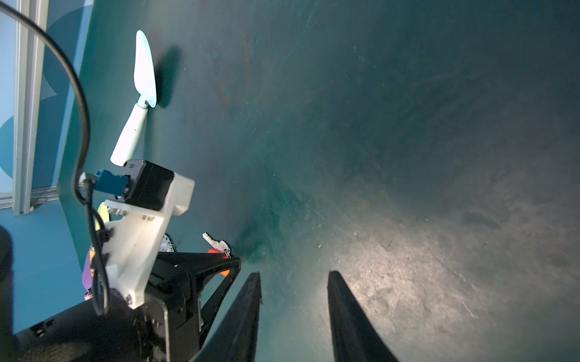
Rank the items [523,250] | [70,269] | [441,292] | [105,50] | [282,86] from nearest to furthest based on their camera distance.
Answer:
[523,250] → [441,292] → [282,86] → [105,50] → [70,269]

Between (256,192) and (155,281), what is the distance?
4.18 inches

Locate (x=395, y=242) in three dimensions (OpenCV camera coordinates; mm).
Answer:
(76, 53, 149)

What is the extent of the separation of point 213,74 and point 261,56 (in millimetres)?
72

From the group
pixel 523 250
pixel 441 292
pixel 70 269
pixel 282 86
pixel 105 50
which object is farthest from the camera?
pixel 70 269

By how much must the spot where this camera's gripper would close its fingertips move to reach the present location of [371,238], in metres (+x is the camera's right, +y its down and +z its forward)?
(0.063, 0.003, 0.063)

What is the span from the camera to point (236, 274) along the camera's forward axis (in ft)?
0.739

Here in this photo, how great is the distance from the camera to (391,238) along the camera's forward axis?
0.151 meters

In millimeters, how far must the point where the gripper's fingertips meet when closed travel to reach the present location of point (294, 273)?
117

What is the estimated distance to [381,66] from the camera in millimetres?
144

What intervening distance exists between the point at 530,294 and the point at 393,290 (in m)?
0.072

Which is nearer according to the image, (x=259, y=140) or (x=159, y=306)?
(x=159, y=306)

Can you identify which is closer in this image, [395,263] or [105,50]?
[395,263]

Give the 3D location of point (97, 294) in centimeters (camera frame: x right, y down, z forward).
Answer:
(-12.2, 7.6, 12.8)

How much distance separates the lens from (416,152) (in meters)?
0.137

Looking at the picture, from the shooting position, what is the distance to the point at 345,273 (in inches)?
6.78

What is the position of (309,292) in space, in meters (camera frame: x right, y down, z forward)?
(0.016, 0.113, 0.193)

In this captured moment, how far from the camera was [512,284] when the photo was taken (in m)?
0.118

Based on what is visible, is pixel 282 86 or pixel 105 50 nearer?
pixel 282 86

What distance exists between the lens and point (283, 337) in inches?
8.47

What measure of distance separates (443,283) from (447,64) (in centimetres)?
13.3

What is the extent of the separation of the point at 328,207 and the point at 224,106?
15.4 centimetres

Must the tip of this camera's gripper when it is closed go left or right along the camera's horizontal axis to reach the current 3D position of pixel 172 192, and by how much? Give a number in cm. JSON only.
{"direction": "left", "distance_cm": 9.2}

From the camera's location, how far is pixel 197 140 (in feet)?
0.861

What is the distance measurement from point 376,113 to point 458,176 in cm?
6.3

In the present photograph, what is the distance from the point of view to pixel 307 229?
0.187m

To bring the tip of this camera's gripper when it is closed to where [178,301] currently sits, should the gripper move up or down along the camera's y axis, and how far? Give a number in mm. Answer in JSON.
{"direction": "down", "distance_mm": 40}
